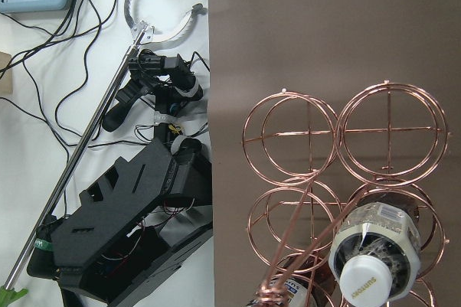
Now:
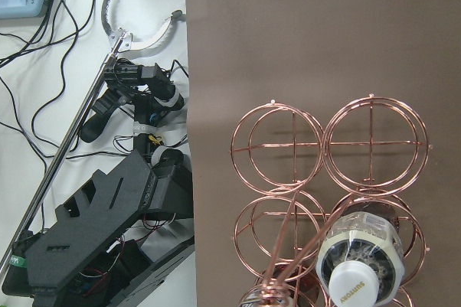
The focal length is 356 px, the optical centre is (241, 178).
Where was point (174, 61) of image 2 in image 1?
[194, 53]
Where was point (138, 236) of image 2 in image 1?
[157, 222]
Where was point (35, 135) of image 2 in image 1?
[58, 124]
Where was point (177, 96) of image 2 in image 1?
[197, 86]
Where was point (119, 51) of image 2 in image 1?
[141, 43]
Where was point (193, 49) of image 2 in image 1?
[214, 40]
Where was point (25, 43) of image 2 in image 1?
[50, 35]
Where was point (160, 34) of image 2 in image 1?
[181, 26]
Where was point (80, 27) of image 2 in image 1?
[103, 20]
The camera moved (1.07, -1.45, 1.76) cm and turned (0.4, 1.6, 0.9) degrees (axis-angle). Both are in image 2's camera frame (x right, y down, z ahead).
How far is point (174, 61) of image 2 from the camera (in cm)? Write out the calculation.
In image 1: (194, 53)
Lens distortion: small
With the camera's turn undone = (194, 53) rotated by (-0.4, -1.6, -0.9) degrees = (182, 56)
Parallax in x = 182 - 174 = 8 px, too small to triangulate
Depth by eye ≈ 61.7 cm
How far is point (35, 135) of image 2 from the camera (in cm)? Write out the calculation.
In image 1: (58, 124)
Lens distortion: small
With the camera's turn undone = (58, 124) rotated by (-0.4, -1.6, -0.9) degrees = (45, 129)
Parallax in x = 45 - 35 = 10 px
Pixels from centre = 45 - 241 = -196 px
Depth = (focal length · move right - pixels from centre · move ahead) / parallax = (356 · 1.07 - (-196) · 1.76) / 10 = (380.92 - (-344.96)) / 10 = 725.88 / 10 = 72.6 cm
